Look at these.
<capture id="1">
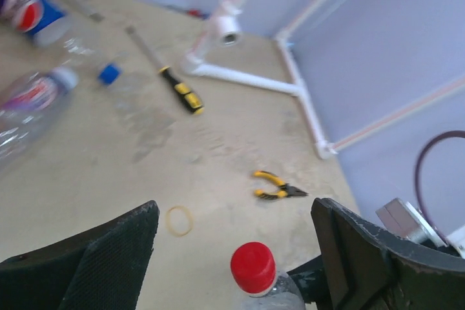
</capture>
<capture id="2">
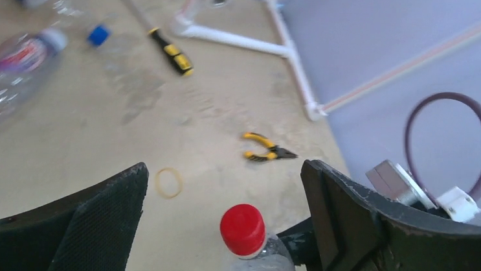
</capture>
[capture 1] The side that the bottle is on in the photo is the left.
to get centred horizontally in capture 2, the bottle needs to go right.
